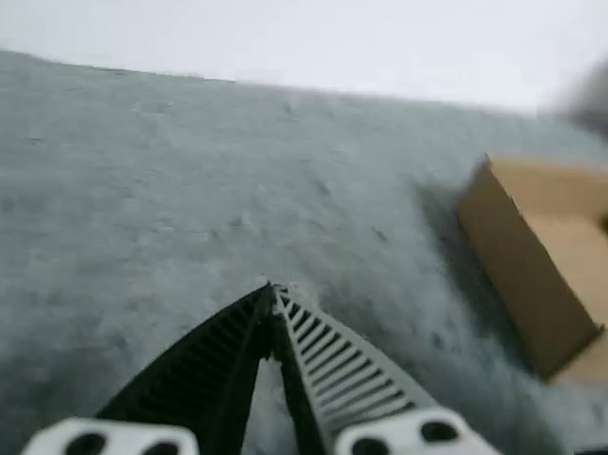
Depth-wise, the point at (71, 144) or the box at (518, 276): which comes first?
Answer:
the box at (518, 276)
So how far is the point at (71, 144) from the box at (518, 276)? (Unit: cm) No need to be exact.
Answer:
30 centimeters
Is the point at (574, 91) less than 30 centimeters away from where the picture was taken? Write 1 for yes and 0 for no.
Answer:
0
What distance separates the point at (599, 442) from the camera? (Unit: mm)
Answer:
215 millimeters
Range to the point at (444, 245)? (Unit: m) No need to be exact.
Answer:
0.30 meters
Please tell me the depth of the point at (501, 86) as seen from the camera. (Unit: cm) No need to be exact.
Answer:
49 centimeters
